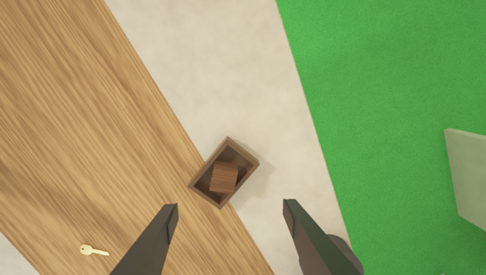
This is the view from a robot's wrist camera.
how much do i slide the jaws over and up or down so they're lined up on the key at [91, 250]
23.6 cm left, then 20.5 cm down
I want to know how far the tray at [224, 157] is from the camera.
39.8 cm
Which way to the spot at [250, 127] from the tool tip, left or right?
Right
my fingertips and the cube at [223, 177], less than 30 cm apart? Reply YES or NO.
YES
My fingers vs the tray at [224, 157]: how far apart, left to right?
0.7 cm left
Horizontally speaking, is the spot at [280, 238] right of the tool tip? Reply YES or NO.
YES
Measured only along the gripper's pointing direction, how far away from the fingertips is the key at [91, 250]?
24.2 cm
